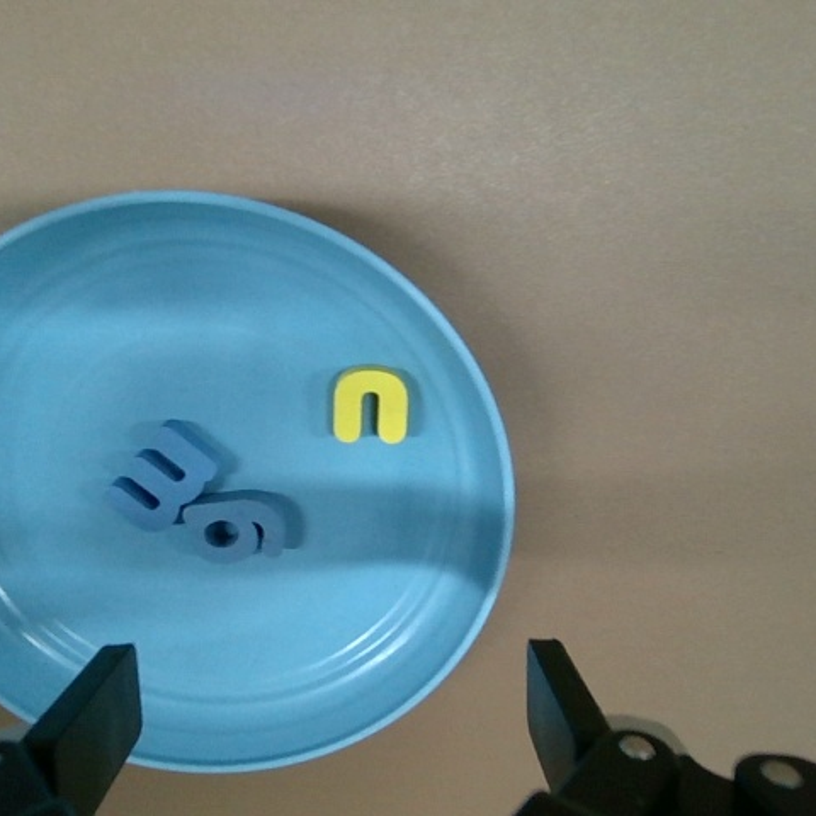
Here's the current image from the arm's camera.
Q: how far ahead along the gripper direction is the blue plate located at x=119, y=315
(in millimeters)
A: 50 mm
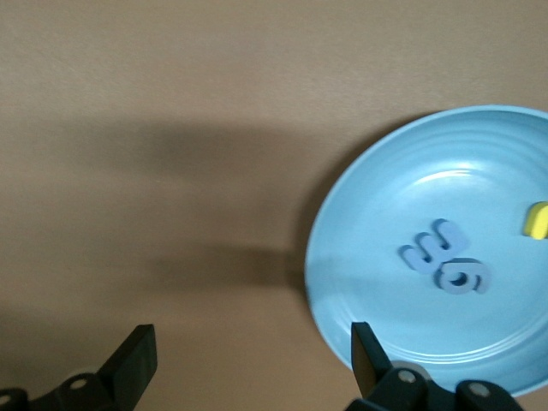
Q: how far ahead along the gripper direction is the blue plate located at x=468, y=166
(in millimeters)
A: 51 mm
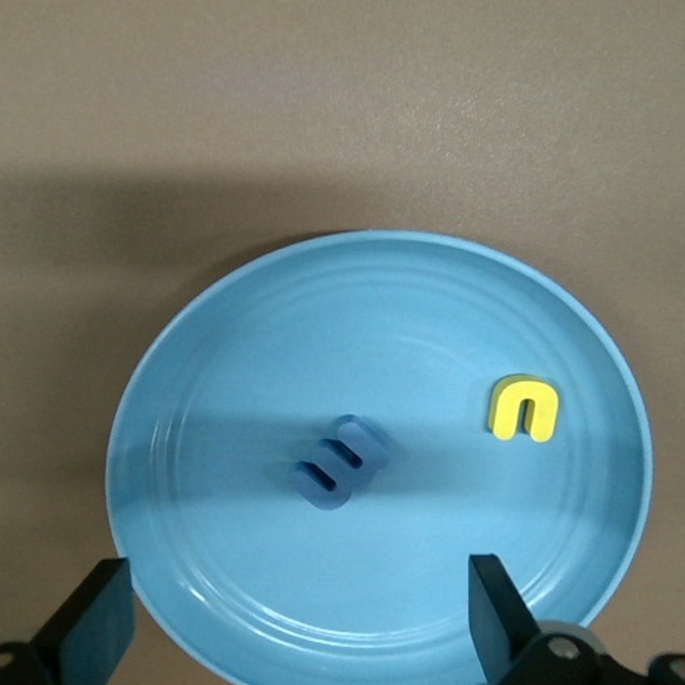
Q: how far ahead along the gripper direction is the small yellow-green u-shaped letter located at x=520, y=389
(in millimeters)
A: 50 mm
